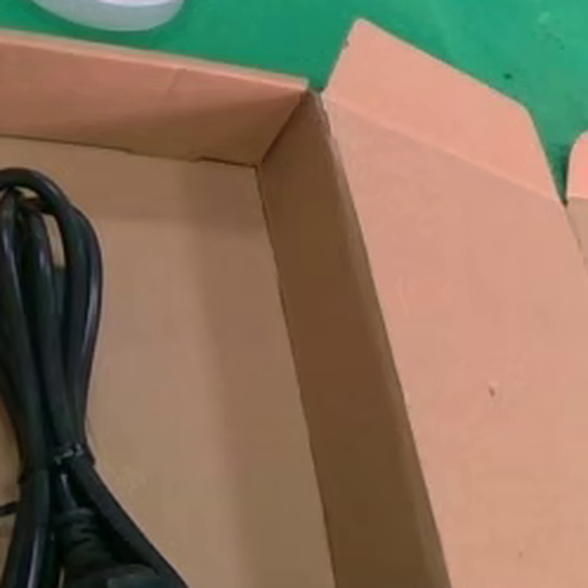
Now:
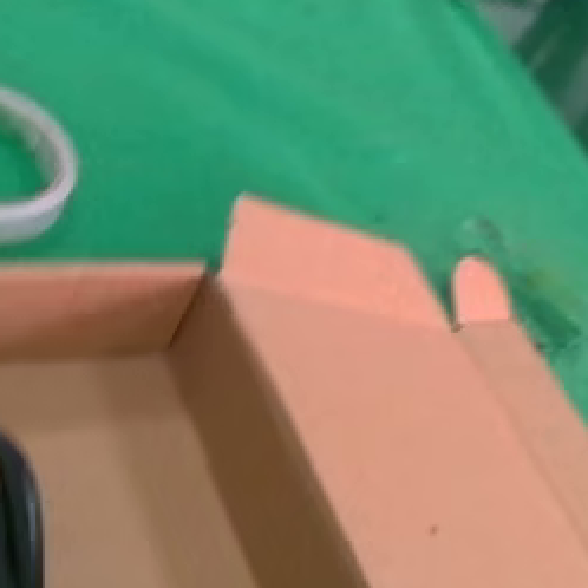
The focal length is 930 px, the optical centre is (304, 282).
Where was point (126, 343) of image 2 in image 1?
[218, 150]
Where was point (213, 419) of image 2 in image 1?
[291, 240]
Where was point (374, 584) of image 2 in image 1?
[416, 427]
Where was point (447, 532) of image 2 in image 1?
[505, 396]
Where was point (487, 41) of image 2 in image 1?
out of view
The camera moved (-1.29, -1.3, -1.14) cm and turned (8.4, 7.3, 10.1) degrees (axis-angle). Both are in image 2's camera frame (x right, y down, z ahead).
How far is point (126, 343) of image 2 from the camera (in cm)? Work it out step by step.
Same point in image 1: (218, 150)
Lens distortion: small
Corrected for the turn = (218, 150) rotated by (-8.4, -7.3, -10.1) degrees = (88, 313)
Parallax in x = 88 - 126 = -38 px
Pixels from centre = 88 - 304 = -216 px
Depth = (focal length * move right - pixels from centre * move ahead) / parallax = (930 * (-1.29) - (-216) * (-1.14)) / (-38) = (-1199.7 - 246.24) / (-38) = -1445.94 / (-38) = 38.1 cm
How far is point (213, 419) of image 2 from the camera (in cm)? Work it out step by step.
Same point in image 1: (291, 240)
Lens distortion: small
Corrected for the turn = (291, 240) rotated by (-8.4, -7.3, -10.1) degrees = (177, 390)
Parallax in x = 177 - 213 = -36 px
Pixels from centre = 177 - 304 = -127 px
Depth = (focal length * move right - pixels from centre * move ahead) / parallax = (930 * (-1.29) - (-127) * (-1.14)) / (-36) = (-1199.7 - 144.78) / (-36) = -1344.48 / (-36) = 37.3 cm
